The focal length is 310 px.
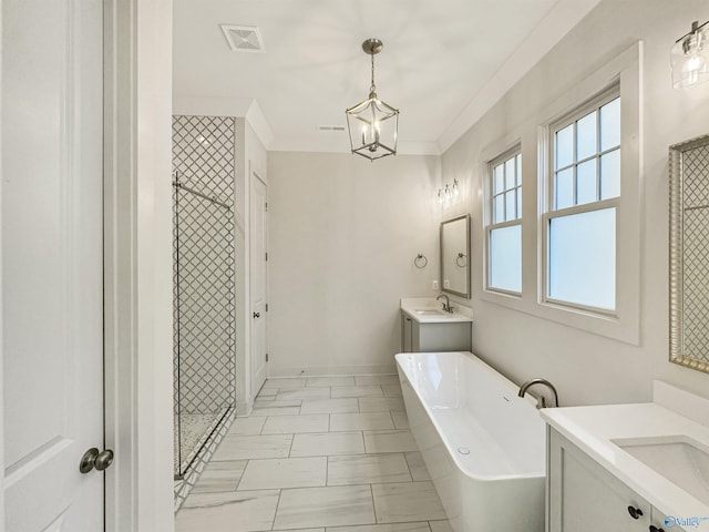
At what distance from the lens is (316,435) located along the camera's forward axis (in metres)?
2.58

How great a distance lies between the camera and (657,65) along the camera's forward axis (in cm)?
131

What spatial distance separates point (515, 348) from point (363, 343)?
1.93m

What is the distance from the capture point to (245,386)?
9.56ft

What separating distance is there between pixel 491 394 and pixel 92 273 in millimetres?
2540

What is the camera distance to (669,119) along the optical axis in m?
1.26

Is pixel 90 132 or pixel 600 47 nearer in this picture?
pixel 90 132

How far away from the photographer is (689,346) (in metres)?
1.19

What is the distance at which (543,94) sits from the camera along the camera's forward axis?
203 cm

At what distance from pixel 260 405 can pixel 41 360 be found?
2.70m

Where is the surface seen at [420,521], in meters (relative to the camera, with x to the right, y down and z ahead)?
(0.36, 1.41, 1.71)

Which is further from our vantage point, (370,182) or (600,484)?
(370,182)

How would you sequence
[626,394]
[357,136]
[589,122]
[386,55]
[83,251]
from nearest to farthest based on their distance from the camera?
1. [83,251]
2. [626,394]
3. [589,122]
4. [386,55]
5. [357,136]

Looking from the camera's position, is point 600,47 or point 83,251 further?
point 600,47

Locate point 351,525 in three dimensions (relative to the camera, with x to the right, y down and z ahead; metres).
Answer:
(-0.02, 1.41, 1.69)

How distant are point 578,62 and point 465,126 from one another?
146cm

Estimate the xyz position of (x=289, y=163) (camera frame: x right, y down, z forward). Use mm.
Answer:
(-796, -1259, 3820)

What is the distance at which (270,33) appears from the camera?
6.71ft

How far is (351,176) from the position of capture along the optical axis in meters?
3.90

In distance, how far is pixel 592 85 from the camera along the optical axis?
1.64 meters

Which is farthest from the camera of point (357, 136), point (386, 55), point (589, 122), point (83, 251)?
point (357, 136)

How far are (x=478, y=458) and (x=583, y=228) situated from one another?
5.39 feet

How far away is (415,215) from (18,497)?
12.5 feet
